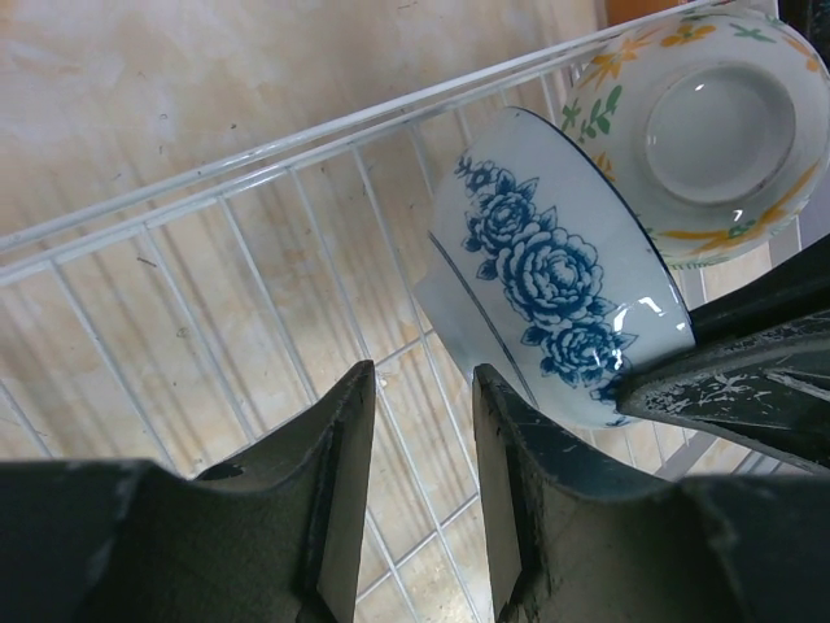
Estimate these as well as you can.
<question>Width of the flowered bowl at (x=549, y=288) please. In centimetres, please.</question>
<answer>About 7.7 cm.</answer>
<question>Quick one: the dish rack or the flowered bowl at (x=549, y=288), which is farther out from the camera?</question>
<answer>The dish rack, I'd say.</answer>
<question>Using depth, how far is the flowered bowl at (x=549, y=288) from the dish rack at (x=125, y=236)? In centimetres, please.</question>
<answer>It's about 15.9 cm.</answer>
